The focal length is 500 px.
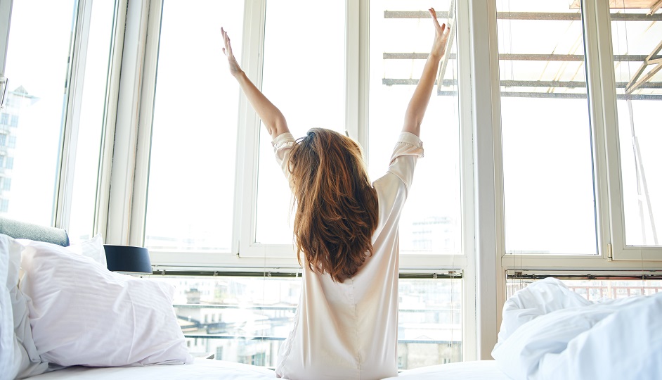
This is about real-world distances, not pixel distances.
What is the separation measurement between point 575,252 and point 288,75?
6.09 ft

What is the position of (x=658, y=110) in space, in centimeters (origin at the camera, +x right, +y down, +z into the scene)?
(176, -43, 271)

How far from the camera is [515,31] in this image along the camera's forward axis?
2826mm

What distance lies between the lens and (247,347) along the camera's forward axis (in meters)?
2.71

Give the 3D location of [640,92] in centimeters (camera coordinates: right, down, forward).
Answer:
(168, -53, 273)

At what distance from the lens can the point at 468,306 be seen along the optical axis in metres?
2.61

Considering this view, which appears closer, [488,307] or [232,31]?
[488,307]

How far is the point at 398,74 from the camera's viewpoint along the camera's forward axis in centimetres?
290

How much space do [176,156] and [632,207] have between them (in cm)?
252

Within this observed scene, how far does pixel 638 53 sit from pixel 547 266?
4.24ft

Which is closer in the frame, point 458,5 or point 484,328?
point 484,328

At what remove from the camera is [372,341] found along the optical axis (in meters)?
1.42

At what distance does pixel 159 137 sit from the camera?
296 centimetres

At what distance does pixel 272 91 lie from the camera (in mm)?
2934

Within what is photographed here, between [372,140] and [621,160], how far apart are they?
1.32 m

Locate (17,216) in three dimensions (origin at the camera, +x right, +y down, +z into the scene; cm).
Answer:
(-128, 11, 205)

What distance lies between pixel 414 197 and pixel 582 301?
1.53 m

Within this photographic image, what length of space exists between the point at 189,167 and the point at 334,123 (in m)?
0.89

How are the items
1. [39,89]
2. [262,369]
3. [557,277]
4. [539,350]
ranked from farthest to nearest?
[557,277]
[39,89]
[262,369]
[539,350]

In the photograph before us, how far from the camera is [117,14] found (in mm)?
2932

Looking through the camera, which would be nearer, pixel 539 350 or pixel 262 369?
pixel 539 350

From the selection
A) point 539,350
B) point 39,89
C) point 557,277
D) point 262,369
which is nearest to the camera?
point 539,350

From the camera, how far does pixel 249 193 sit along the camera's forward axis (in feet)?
9.27
